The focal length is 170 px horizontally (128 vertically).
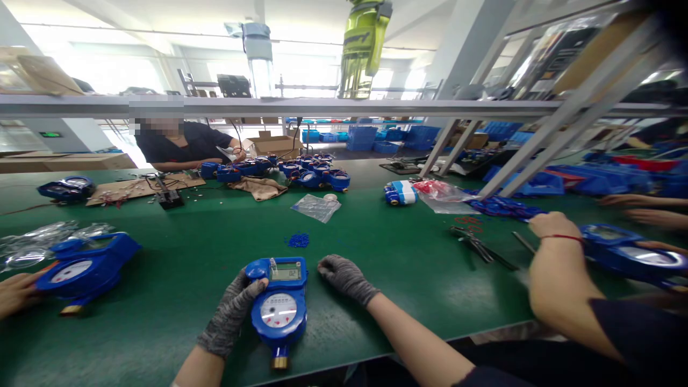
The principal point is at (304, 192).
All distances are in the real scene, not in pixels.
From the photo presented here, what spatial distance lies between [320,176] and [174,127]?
2.982ft

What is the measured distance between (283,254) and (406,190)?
582 mm

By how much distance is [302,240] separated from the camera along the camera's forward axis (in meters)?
0.523

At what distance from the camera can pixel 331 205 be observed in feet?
2.180

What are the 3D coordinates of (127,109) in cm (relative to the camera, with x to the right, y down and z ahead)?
(-88.8, -55.3, 83.5)

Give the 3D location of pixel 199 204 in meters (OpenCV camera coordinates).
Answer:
(-0.464, 0.068, 0.742)

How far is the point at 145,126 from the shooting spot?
874 millimetres

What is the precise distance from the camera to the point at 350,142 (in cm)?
431.8

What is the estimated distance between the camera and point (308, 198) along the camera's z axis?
70.9 cm

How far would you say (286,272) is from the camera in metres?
0.321

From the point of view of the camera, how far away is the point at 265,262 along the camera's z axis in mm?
324

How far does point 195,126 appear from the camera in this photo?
1.013m

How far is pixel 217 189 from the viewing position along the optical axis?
0.864 meters

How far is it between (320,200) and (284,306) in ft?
1.552

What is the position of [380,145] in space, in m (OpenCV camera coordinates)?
(2.426, -1.974, 5.244)

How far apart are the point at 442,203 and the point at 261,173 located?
3.161ft

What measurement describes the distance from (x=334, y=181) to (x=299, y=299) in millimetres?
629
